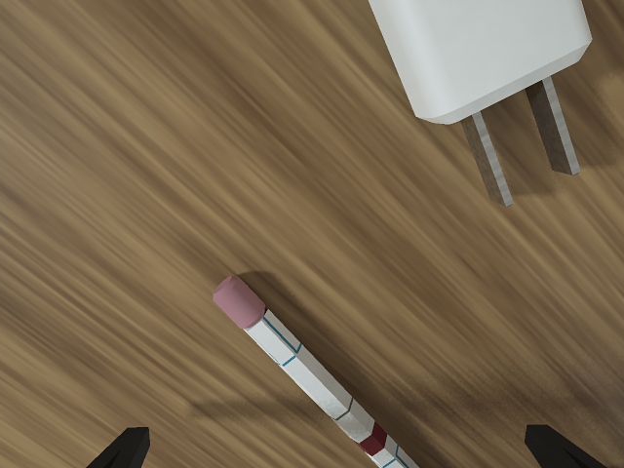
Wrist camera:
shallower of the plug at (487,67) and the pencil at (308,372): the plug
the plug at (487,67) / the pencil at (308,372) distance: 0.066 m
pixel (306,180) depth from viewpoint: 0.090 m
lens-to-pixel (211,62) distance: 0.082 m
pixel (386,234) distance to camera: 0.094 m
range to pixel (621,383): 0.108 m
measured depth of pixel (293,440): 0.106 m
